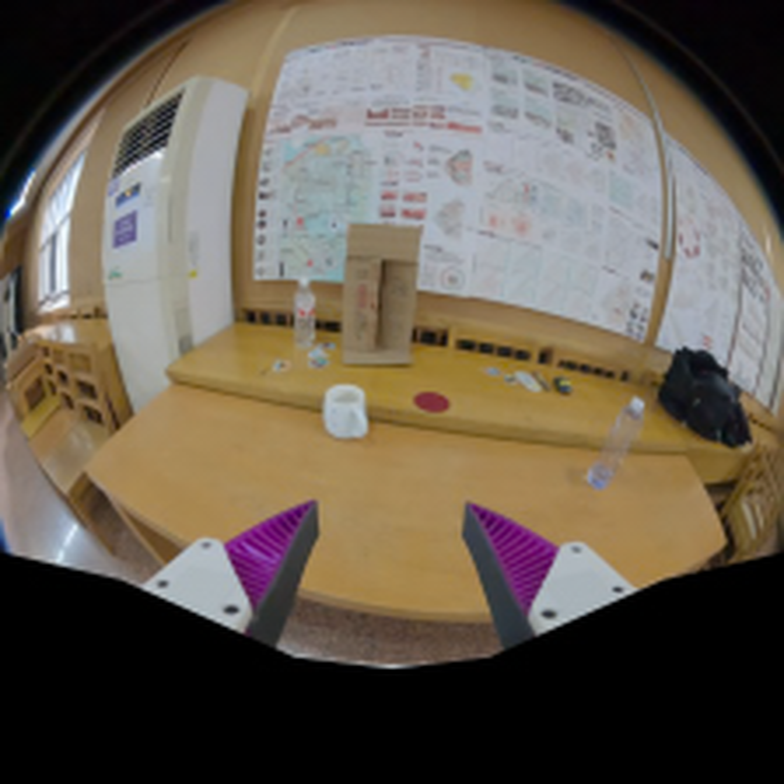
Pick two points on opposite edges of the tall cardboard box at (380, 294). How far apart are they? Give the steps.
Real size ≈ 21.4 cm
Edge pixels: (344, 294), (414, 294)
Size in the image = 414 − 344 = 70 px
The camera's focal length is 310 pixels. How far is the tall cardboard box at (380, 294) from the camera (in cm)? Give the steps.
Depth = focal length × real size ÷ size in the image = 310 × 21.4 ÷ 70 = 94.8 cm
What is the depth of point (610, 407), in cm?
83.5
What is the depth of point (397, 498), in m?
0.545
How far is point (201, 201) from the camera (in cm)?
71.8
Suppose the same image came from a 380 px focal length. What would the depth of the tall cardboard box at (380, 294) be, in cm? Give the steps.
Depth = focal length × real size ÷ size in the image = 380 × 21.4 ÷ 70 = 116.2 cm
